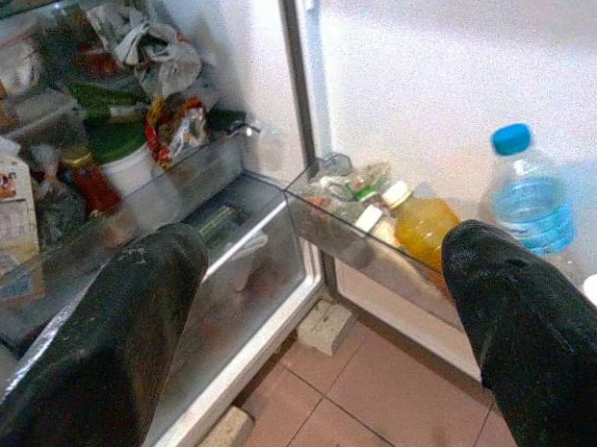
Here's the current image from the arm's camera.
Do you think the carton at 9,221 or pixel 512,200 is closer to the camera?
Pixel 512,200 is nearer the lens.
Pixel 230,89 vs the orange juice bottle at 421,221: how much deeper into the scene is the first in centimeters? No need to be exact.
Pixel 230,89 is 25 cm farther back.
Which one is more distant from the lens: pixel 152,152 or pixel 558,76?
Pixel 152,152, it's more distant.
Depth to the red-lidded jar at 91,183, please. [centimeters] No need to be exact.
I'd estimate 58 cm.
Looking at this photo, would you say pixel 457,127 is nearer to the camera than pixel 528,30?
no
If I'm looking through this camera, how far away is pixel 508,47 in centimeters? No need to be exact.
Looks like 36 cm.
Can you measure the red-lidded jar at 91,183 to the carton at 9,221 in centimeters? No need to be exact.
Just about 11 cm.
